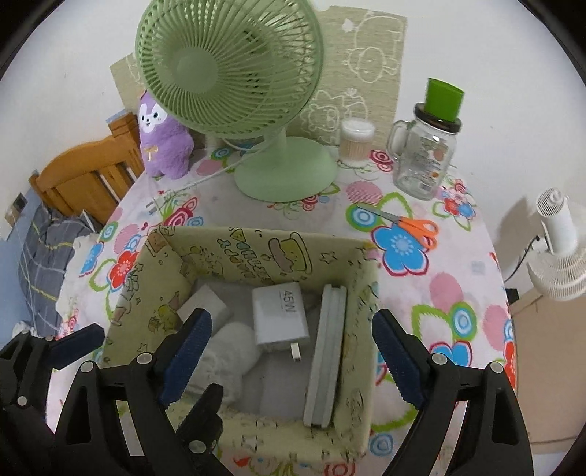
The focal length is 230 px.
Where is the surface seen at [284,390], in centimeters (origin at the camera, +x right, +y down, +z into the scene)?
(-0.6, 13.1, 18.2)

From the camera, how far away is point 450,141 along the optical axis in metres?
0.218

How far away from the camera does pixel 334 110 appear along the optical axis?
13.95 inches

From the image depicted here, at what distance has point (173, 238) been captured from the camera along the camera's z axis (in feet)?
0.621

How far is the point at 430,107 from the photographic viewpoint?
0.205m

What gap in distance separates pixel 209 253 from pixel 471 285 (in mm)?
318

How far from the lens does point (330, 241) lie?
0.164 metres

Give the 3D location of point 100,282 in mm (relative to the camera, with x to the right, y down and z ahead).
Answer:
(-313, 53, 270)

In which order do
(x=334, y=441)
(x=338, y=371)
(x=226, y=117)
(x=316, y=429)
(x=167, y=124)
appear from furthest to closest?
(x=167, y=124) > (x=226, y=117) > (x=338, y=371) > (x=316, y=429) > (x=334, y=441)

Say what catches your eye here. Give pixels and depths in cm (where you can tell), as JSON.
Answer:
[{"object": "green cap", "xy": [444, 100], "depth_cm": 18.3}, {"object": "green table fan", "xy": [256, 92], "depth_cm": 16.2}, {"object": "small white square box", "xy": [205, 306]}, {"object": "pale yellow cartoon-printed storage box", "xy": [256, 256], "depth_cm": 19.1}, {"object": "tall grey-white slab", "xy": [326, 352], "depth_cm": 16.2}, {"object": "purple plush toy", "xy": [165, 147], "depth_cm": 33.8}]

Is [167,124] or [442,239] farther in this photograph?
[167,124]

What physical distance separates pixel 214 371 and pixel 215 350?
0.019m

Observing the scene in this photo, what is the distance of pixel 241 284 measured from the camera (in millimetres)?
233

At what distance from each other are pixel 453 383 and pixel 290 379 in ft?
0.543

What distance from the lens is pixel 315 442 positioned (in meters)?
0.101

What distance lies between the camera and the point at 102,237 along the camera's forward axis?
32.5 cm

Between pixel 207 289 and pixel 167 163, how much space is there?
29.3 cm

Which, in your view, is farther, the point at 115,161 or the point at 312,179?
the point at 115,161
